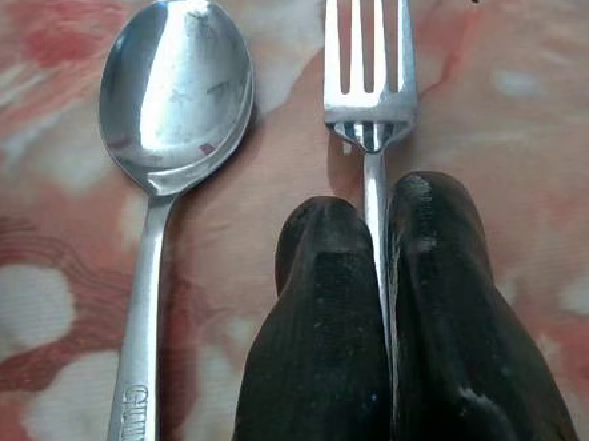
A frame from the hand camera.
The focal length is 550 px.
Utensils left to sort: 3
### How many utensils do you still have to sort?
3 utensils

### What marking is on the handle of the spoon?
Engraved or stamped lettering

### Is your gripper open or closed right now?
My gripper is closed, or nearly so, with its fingers around the fork's handle.

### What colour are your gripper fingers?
My gripper fingers are black.

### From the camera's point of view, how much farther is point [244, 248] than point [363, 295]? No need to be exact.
Roughly 6 centimeters

